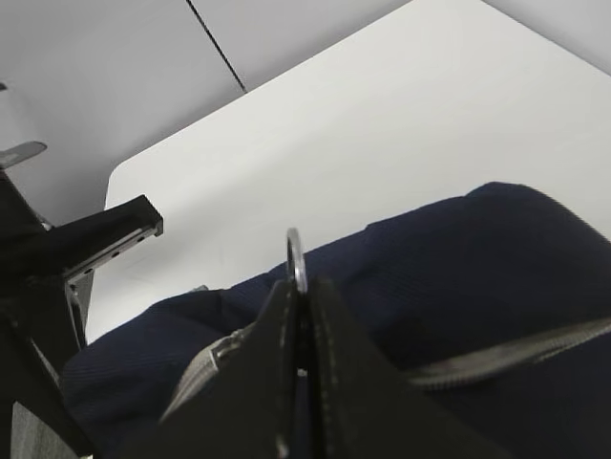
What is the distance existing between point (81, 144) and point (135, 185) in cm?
14.8

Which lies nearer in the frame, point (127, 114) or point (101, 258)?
point (101, 258)

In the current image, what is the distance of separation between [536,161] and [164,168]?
1.746 ft

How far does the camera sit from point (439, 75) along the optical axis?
59.5 cm

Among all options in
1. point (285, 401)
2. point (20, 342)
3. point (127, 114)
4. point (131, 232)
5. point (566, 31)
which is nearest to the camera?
point (285, 401)

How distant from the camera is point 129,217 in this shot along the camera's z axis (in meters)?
0.26

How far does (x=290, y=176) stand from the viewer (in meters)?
0.59

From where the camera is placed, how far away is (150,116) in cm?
80.9

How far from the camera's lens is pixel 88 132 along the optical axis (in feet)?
2.61

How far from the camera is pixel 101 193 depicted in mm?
876

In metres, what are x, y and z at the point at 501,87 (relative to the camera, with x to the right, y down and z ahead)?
(0.218, -0.140, 0.530)

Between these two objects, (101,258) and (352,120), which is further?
(352,120)

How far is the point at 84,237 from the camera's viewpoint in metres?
0.24

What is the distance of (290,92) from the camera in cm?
73.3

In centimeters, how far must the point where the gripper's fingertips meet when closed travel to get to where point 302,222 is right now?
40.0

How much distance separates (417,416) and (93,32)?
30.40 inches

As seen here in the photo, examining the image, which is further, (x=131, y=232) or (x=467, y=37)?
(x=467, y=37)

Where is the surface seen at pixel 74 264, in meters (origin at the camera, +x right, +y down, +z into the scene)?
(-0.116, 0.026, 0.235)

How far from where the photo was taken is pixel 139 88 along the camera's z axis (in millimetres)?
773

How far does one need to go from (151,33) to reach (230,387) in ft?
2.46

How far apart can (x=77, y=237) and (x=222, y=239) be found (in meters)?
0.32

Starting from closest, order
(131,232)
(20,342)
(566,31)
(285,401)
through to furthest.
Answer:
(285,401)
(20,342)
(131,232)
(566,31)

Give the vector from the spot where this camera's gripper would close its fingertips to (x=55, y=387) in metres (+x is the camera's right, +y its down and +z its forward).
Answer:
(-0.100, 0.045, 0.069)

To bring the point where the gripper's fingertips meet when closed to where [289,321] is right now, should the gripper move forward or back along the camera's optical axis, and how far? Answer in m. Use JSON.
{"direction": "back", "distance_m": 0.028}

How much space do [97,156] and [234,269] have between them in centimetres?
45.5

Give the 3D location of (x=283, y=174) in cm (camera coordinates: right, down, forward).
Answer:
(-3.2, -4.8, 59.7)

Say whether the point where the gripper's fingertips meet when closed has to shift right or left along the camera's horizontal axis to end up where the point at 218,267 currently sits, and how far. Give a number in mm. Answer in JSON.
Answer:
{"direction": "left", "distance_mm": 100}
